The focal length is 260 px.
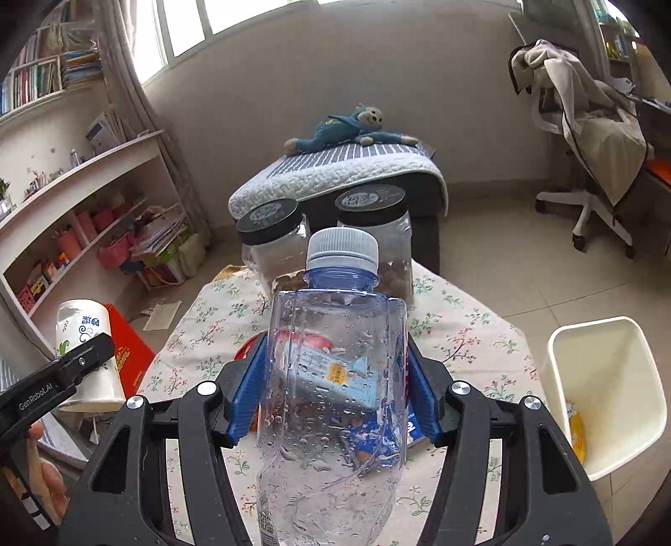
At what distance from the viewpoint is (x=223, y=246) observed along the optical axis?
1333mm

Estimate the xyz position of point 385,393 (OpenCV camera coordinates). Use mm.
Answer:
(18, 42, 85)

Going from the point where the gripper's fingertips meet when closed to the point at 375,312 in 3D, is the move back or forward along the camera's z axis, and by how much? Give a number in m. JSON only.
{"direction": "back", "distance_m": 0.034}

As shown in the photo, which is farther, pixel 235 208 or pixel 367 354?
pixel 235 208

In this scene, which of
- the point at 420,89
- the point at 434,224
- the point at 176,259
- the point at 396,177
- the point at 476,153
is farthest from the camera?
the point at 176,259

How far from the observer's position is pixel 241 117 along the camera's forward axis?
0.992 meters

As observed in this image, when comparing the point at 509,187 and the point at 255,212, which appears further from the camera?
the point at 509,187

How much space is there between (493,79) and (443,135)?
1.360 ft

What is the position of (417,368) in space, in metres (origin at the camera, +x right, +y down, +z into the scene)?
(0.030, 0.035, 0.088)

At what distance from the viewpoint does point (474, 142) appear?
0.978 meters

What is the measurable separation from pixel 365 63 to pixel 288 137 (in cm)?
48.8

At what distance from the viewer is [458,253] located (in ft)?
2.767

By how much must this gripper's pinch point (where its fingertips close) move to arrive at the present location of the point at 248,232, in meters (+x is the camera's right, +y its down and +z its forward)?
(-0.110, -0.090, 0.181)

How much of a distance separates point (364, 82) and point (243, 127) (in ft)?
1.926

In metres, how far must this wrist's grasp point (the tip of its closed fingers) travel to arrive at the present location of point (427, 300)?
0.277

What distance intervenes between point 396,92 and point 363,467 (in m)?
1.207

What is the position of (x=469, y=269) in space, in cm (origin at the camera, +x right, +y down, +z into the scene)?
(43.7, -1.9, 77.1)

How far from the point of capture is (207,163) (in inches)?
44.63

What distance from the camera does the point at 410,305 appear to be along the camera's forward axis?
0.367 meters

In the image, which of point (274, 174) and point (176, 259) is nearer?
point (274, 174)

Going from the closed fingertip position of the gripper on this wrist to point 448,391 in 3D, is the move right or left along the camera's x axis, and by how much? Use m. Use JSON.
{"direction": "right", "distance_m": 0.036}

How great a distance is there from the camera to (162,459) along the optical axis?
2.13 inches

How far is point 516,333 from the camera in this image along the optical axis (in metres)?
0.283

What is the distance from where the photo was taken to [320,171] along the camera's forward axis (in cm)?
60.2

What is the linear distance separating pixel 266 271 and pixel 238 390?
0.928 ft

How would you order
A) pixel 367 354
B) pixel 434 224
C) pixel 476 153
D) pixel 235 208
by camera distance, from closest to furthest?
pixel 367 354
pixel 434 224
pixel 235 208
pixel 476 153

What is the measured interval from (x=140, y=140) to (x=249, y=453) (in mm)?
1222
